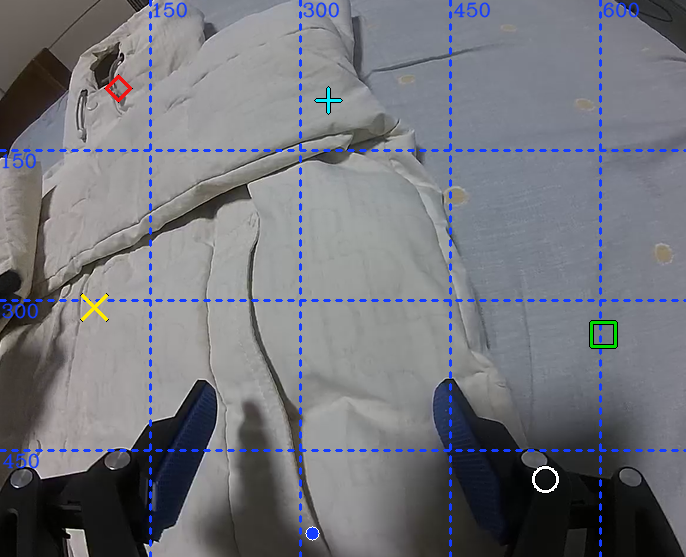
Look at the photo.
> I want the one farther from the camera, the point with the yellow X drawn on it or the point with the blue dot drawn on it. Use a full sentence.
Of the point with the yellow X drawn on it and the point with the blue dot drawn on it, the more distant from the viewpoint is the point with the yellow X drawn on it.
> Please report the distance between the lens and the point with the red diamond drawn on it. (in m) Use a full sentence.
The distance between the lens and the point with the red diamond drawn on it is 0.338 m.
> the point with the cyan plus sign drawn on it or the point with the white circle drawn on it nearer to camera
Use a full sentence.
Between the point with the white circle drawn on it and the point with the cyan plus sign drawn on it, the nearer to the camera turns out to be the point with the white circle drawn on it.
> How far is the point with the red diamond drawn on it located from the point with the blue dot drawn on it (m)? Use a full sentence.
The direct distance between the point with the red diamond drawn on it and the point with the blue dot drawn on it works out to 0.480 m.
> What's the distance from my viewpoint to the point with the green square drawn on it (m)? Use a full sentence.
In this image, the depth of the point with the green square drawn on it is roughly 0.125 m.
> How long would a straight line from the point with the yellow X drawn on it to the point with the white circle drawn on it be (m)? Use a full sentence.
The point with the white circle drawn on it lies at a distance from the point with the yellow X drawn on it of about 0.280 m.
